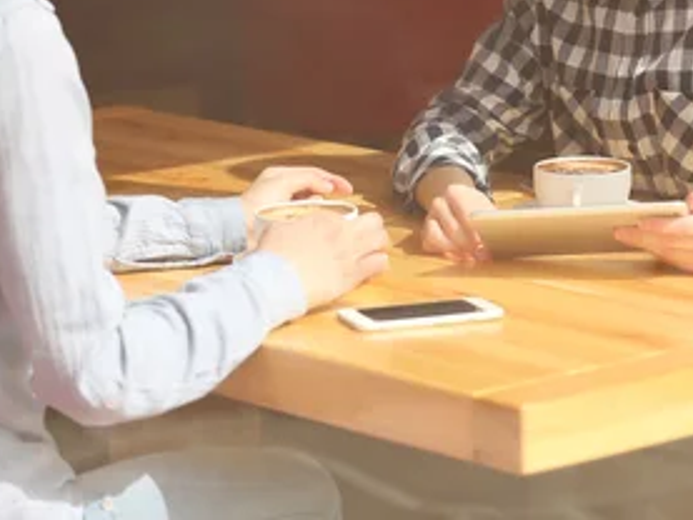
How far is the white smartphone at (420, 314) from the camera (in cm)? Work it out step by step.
Opposite edges: (341, 322), (500, 307)
Real size parallel to the image plane ≈ 15.3 cm
Size in pixels = sqrt((500 - 341)^2 + (322 - 307)^2) = 160 px
Focal length ≈ 3680 px
Depth = focal length * real size / size in pixels = 3680 * 15.3 / 160 = 351.9 cm
